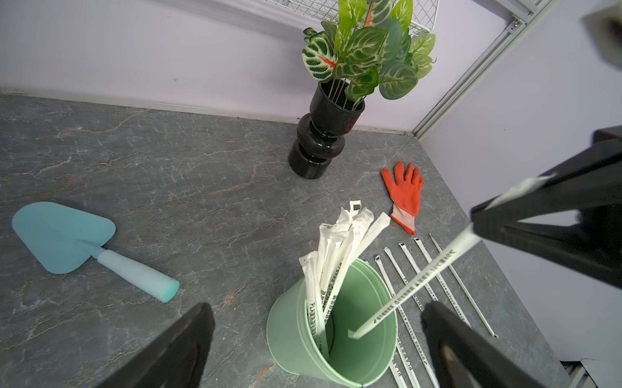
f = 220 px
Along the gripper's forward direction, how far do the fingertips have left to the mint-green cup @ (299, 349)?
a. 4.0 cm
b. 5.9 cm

b

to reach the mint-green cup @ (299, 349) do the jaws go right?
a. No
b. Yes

a

